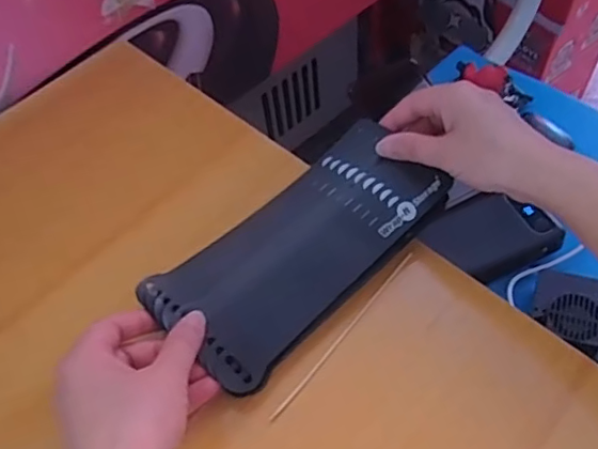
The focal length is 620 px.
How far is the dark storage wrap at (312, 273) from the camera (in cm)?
41.1
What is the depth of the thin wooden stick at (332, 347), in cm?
39.0
